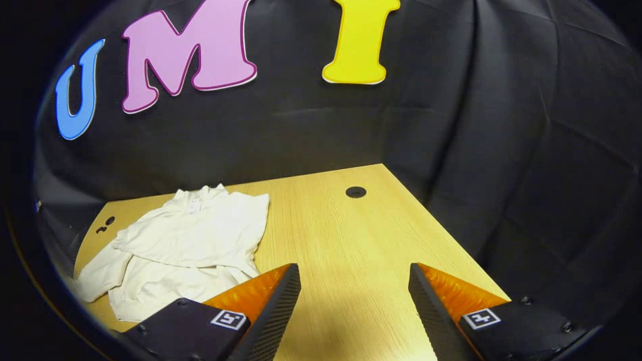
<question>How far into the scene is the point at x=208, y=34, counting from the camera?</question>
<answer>31.5 centimetres.</answer>
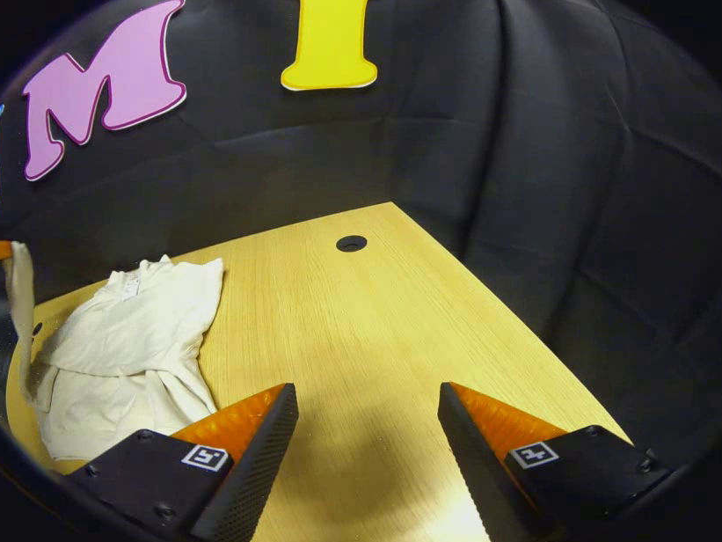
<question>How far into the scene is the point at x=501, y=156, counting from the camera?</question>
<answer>47.7 centimetres.</answer>
